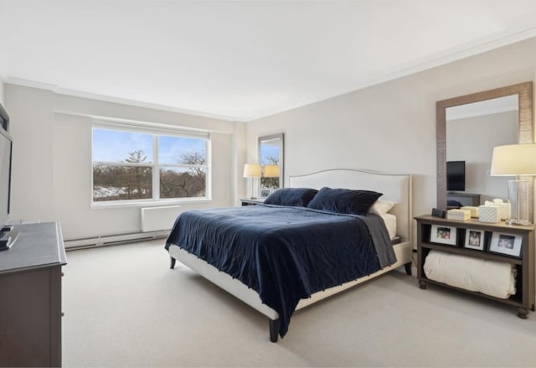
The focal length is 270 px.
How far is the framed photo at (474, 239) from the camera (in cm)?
251.4
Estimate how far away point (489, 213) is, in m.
2.455
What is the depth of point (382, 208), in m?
3.146
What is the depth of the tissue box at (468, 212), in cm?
274.2
